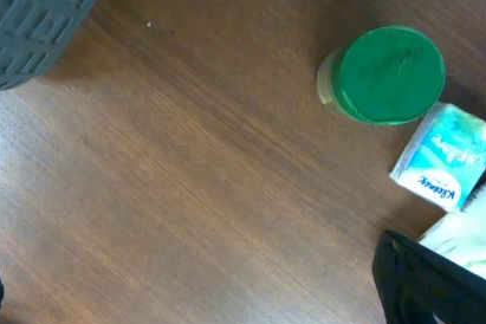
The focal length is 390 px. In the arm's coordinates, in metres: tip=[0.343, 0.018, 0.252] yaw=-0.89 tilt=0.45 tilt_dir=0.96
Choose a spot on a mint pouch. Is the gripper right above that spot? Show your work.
Mint pouch: pixel (455, 142)
Where the gripper would land: (226, 150)
Error right in the image ~ 0.179 m
Error up in the image ~ 0.013 m
Image right, in the arm's axes = (cos(yaw), sin(yaw)) = (cos(-0.89), sin(-0.89)) = (0.629, -0.777)
Image up, in the arm's axes = (-sin(yaw), cos(yaw)) = (0.777, 0.629)
Move = error right * image right + error up * image up = 0.179 * (0.629, -0.777) + 0.013 * (0.777, 0.629) = (0.123, -0.131) m
Goal = tip + move = (0.343, 0.018) + (0.123, -0.131) = (0.466, -0.113) m
Length of the move = sqrt(0.123**2 + (-0.131)**2) = 0.180 m
Lined up (within 0.02 m)? 0.180 >= 0.02, so no
